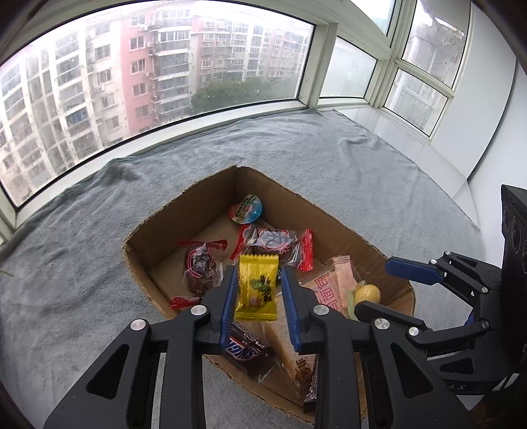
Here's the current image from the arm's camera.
Question: Which side of the yellow ball candy is the jelly cup on in the image, left or right?
Answer: Left.

Question: Is the yellow ball candy farther from the camera or closer to it than the jelly cup?
Answer: Closer.

Question: Going by the photo, to move the yellow ball candy to where the yellow candy packet is, would you go right or left?
Answer: Left.

